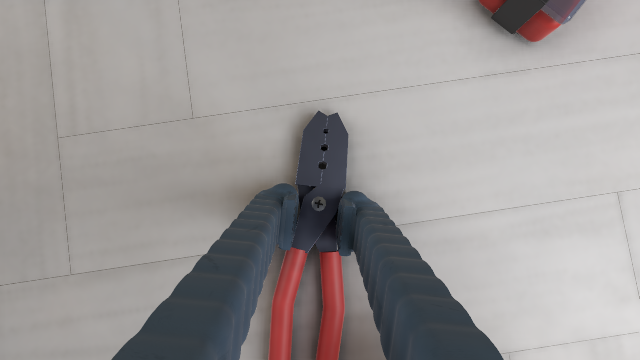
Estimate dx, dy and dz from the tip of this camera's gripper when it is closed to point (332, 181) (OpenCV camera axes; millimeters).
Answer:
(13, -30, 4)

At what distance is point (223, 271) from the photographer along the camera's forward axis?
135 mm

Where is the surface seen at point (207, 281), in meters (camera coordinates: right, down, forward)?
(-0.037, 0.034, 0.123)

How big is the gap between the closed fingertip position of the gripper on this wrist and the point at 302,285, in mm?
61

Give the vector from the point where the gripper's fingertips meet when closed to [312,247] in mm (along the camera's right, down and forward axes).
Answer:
(-4, 27, 14)

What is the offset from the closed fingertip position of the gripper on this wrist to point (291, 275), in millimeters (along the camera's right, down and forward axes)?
(-21, 45, -6)

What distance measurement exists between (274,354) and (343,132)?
0.186 m

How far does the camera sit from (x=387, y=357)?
0.459 feet

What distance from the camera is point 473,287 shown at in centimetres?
31.3

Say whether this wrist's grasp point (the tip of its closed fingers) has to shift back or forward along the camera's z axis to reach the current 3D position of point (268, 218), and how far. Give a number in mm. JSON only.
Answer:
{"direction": "back", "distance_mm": 84}

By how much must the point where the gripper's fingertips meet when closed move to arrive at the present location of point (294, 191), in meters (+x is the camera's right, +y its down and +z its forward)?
(-0.018, -0.022, -0.008)

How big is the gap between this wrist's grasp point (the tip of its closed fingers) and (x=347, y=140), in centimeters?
6.9

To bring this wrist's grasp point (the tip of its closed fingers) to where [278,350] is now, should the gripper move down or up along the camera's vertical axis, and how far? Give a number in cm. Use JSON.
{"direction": "down", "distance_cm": 10.3}

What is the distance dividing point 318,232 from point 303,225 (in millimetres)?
13

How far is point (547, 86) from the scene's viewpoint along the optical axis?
327 mm

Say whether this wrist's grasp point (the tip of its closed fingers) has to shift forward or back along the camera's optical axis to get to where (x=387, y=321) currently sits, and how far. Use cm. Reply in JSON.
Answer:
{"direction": "back", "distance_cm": 15.9}

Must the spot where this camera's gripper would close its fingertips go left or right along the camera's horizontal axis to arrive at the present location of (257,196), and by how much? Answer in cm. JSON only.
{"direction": "left", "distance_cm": 4.5}

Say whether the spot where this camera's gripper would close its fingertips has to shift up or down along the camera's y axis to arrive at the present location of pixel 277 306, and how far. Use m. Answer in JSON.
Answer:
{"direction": "down", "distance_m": 0.070}

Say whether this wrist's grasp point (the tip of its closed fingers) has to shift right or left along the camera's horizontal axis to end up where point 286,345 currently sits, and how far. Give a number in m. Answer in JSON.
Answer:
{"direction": "left", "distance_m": 0.024}
